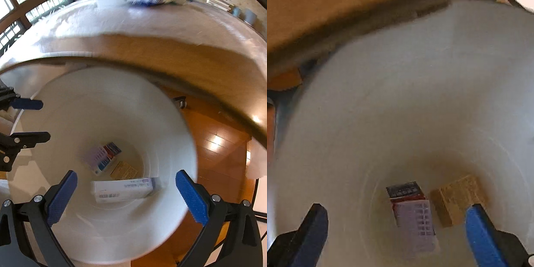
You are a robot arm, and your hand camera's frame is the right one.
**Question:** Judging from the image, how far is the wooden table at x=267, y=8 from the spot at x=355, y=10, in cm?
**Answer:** Approximately 2.3cm.

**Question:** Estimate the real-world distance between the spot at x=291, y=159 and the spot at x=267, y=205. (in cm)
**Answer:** Approximately 2.6cm.

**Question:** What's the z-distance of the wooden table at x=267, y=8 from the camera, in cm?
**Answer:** Approximately 5.6cm.

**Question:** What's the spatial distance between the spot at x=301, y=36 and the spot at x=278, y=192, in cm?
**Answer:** Approximately 8.0cm.

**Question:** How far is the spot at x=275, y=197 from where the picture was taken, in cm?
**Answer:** Approximately 10.7cm.

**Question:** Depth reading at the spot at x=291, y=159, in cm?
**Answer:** Approximately 12.0cm.

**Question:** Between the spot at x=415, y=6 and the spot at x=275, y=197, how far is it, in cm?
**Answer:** Approximately 9.6cm.

